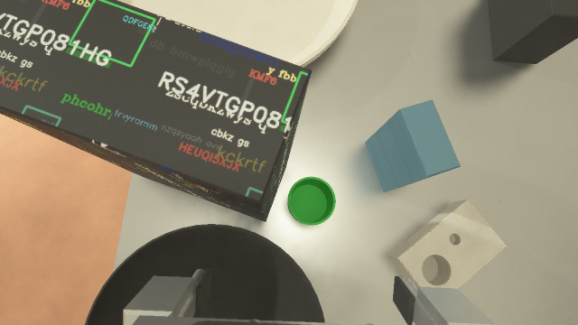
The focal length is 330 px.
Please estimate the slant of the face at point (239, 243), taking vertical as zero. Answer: 33 degrees
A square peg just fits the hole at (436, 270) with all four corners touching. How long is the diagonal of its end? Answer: 2.1 cm
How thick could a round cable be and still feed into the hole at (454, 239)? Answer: 0.8 cm
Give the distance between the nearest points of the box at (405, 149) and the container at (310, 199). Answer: 4.3 cm
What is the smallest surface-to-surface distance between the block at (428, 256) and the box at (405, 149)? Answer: 3.2 cm
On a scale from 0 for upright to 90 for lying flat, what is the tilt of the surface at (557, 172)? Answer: 90 degrees
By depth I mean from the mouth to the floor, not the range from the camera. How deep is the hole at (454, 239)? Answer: 0.7 cm
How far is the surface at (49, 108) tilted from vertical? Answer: 90 degrees
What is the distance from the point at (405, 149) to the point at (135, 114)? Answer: 16.0 cm
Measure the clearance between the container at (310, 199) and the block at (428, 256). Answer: 5.6 cm
